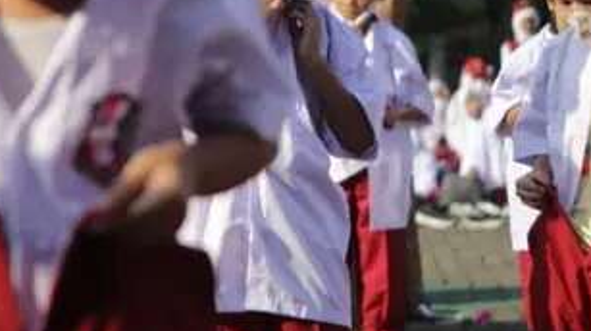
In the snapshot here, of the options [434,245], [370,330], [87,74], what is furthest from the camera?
[434,245]

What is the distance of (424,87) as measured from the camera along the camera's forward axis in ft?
31.7

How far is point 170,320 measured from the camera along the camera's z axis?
10.8ft

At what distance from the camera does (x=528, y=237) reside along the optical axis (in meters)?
6.63

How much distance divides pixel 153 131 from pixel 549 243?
3.27 m

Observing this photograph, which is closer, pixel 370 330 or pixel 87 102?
pixel 87 102

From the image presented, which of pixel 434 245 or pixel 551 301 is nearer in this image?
pixel 551 301

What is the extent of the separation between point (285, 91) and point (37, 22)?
0.43 metres

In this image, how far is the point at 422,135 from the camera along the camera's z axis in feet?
68.2

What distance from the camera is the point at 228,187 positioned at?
10.9 feet

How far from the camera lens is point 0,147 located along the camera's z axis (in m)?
3.19

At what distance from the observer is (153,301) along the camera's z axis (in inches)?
129

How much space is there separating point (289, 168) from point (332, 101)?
31cm

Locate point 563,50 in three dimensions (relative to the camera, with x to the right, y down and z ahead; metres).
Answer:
(0.82, -0.35, 6.49)

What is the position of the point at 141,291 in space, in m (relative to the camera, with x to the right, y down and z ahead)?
(-0.24, 0.19, 3.25)

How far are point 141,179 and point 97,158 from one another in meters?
0.14

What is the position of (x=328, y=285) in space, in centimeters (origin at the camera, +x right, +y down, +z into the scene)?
(9, 31, 550)

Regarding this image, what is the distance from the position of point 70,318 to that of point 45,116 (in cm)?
31

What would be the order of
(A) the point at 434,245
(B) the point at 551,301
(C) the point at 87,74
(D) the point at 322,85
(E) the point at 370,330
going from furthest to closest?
1. (A) the point at 434,245
2. (E) the point at 370,330
3. (B) the point at 551,301
4. (D) the point at 322,85
5. (C) the point at 87,74

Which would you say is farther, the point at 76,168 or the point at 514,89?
the point at 514,89

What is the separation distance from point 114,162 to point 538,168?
3321mm

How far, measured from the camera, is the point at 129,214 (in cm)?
312

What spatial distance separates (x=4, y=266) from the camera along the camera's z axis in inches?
126
